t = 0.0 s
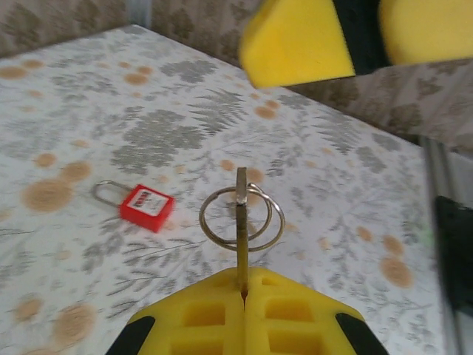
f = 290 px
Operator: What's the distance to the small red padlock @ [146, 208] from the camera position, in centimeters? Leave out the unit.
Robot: 29.6
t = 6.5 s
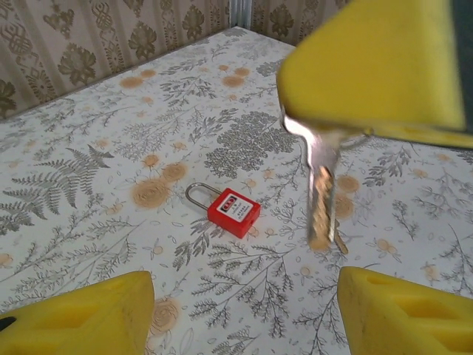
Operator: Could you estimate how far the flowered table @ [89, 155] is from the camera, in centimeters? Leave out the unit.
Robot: 38.2
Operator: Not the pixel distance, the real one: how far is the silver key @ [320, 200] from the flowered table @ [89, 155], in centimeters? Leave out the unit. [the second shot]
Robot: 37.6
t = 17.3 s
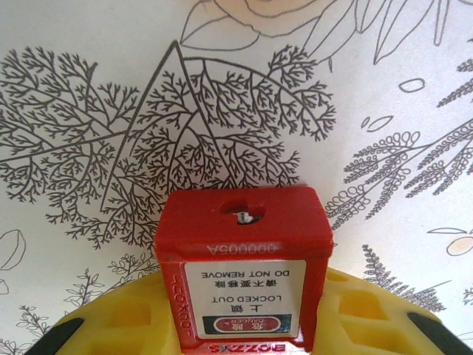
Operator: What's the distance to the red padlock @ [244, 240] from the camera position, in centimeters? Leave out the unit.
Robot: 6.0
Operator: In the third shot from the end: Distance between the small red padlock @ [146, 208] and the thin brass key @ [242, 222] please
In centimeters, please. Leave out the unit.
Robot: 24.9
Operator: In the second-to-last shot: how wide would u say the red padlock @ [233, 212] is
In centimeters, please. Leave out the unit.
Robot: 4.1
